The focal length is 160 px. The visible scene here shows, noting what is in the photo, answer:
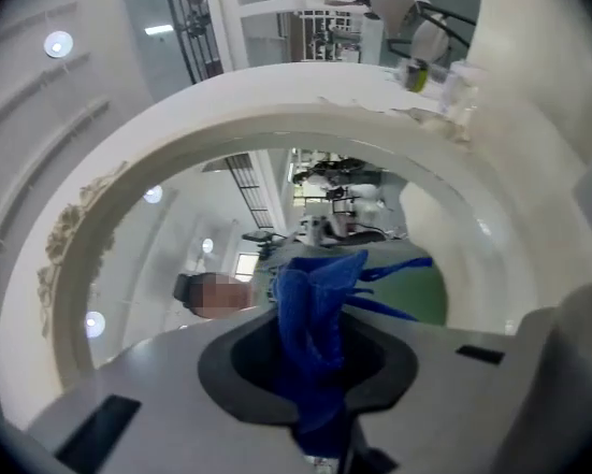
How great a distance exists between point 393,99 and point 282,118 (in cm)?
21.5

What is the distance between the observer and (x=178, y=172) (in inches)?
9.58

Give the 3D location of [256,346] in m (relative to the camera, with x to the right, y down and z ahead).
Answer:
(-0.020, 0.056, 0.075)

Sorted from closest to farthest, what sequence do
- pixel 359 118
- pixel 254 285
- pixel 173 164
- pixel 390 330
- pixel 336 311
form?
pixel 390 330 < pixel 336 311 < pixel 359 118 < pixel 173 164 < pixel 254 285

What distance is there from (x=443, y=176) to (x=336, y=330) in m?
0.228

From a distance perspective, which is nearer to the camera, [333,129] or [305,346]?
[305,346]

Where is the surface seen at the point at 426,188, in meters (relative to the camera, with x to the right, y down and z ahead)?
(0.189, -0.067, 0.190)

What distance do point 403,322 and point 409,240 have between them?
0.675 m

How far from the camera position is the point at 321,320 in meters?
0.087

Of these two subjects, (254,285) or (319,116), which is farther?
(254,285)

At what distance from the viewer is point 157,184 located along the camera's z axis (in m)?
0.235

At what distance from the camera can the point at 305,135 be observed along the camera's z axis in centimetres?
22.6

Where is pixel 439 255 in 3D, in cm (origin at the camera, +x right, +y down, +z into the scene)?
(44.2, 6.5, 40.0)

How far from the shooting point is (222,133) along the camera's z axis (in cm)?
22.0

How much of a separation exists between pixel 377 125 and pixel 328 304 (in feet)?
0.752

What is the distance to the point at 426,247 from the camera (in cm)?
48.6

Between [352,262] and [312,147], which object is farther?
[312,147]

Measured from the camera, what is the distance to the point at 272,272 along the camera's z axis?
0.576 metres

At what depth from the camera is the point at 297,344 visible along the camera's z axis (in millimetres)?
85

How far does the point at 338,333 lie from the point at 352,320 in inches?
0.46

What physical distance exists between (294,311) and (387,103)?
1.164ft

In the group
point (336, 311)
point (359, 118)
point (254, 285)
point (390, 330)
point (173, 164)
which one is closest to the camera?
point (390, 330)

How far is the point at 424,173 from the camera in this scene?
6.98 inches
